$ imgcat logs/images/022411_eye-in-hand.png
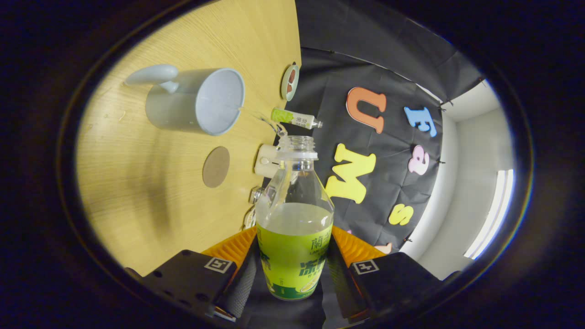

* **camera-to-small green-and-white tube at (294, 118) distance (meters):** 0.568
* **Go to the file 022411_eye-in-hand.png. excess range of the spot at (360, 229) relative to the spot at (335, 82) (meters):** 0.140
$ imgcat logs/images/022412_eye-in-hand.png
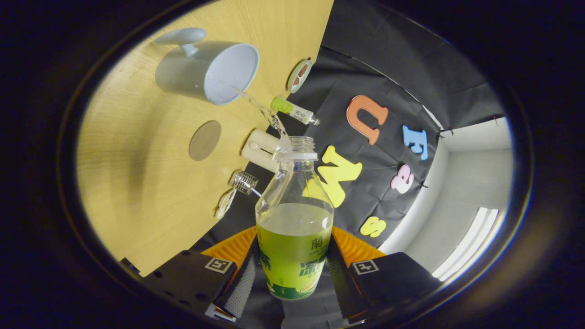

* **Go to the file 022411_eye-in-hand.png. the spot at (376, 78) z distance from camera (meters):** 0.734
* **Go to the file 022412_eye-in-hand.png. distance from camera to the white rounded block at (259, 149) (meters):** 0.533
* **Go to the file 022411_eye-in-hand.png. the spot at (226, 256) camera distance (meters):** 0.073
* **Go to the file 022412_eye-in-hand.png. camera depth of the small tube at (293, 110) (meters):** 0.556
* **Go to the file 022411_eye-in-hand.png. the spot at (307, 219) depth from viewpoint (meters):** 0.090
